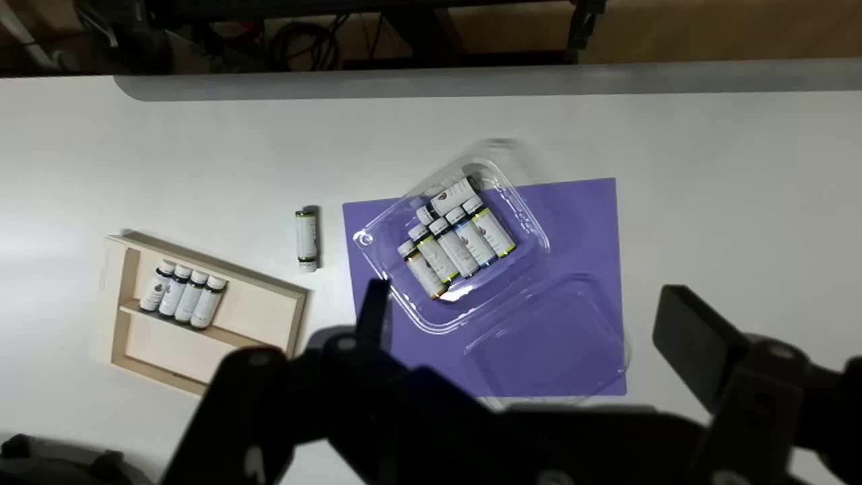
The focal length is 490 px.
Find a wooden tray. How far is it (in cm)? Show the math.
Position in the image: (153, 347)
Endpoints: (170, 385), (212, 257)
Span in the image = √((212 − 170)² + (385 − 257)²) = 135 px
Physical span ≈ 19.1 cm
Distance from the camera = focal length × physical span ÷ span in the image = 490 × 19.1 ÷ 135 = 69.3 cm
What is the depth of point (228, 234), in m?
0.659
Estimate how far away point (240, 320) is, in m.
0.671
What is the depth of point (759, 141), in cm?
53.7
